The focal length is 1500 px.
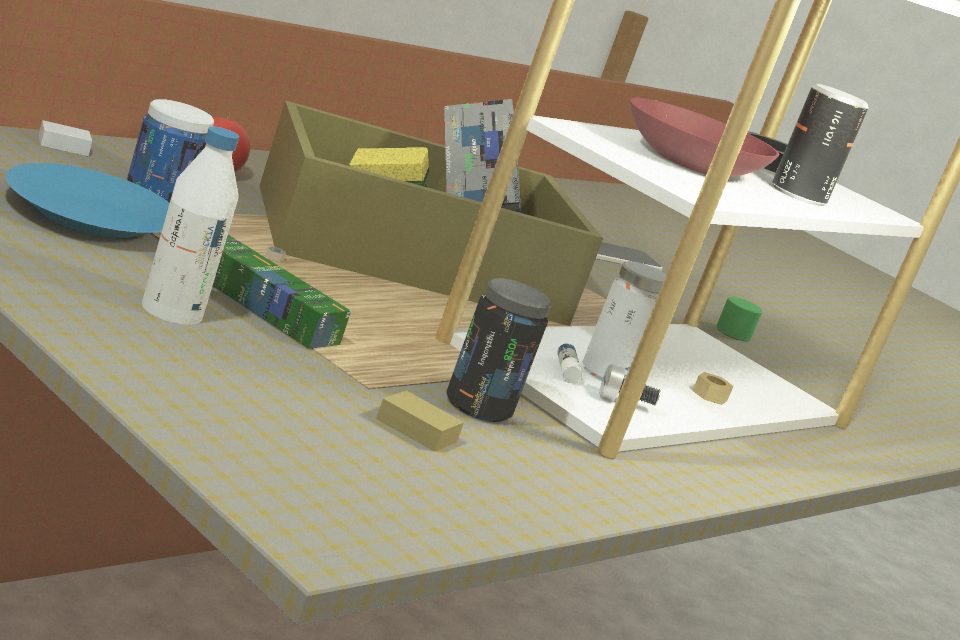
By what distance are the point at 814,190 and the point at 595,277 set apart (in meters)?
0.526

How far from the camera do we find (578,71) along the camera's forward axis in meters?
4.153

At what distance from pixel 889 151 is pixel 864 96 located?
6.51 inches

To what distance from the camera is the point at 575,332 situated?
1813 millimetres

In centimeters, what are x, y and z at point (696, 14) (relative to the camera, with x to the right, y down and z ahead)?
(58.4, -82.5, 406.1)

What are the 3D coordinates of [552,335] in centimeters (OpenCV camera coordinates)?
(8.5, 1.8, 177.2)

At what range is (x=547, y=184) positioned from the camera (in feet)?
6.685

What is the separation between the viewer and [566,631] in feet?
9.115

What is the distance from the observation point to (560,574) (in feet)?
9.791

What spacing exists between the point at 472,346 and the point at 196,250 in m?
0.283

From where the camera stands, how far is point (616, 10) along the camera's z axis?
409.3 centimetres

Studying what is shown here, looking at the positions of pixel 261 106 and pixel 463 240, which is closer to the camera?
pixel 463 240

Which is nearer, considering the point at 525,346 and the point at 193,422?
the point at 193,422

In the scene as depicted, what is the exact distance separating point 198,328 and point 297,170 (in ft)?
1.113

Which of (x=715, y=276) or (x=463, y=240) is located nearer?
(x=463, y=240)

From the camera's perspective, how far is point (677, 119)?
1.714m

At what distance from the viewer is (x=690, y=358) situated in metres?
1.872

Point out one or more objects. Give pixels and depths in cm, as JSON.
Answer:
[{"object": "sponge", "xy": [394, 163], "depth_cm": 181.9}, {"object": "block", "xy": [420, 420], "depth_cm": 138.8}]
